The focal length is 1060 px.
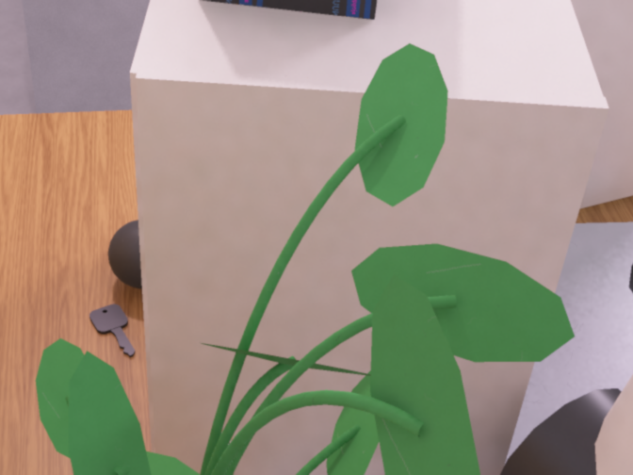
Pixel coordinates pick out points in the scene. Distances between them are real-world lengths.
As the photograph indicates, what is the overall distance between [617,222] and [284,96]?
0.564 m

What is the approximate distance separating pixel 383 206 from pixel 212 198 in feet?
0.293

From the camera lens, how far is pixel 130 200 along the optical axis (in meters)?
0.965

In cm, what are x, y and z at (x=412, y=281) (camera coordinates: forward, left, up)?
(33.9, -3.1, -1.4)

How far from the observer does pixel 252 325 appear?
36.7 cm

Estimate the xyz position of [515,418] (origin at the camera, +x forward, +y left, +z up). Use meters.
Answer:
(0.661, -0.124, -0.113)

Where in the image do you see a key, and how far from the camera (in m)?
(113, 325), 0.840 m

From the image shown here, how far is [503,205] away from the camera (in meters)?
0.550

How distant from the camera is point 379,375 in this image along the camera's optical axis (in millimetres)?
278

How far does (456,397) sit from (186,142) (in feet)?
0.981

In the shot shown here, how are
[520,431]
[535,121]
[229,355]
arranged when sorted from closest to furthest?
[535,121]
[229,355]
[520,431]

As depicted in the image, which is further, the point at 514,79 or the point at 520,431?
the point at 520,431

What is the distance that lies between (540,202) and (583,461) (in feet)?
0.506

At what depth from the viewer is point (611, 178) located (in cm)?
98.5

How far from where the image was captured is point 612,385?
83.1 cm

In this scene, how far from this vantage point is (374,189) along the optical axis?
1.185 ft

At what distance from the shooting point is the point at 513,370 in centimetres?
63.2
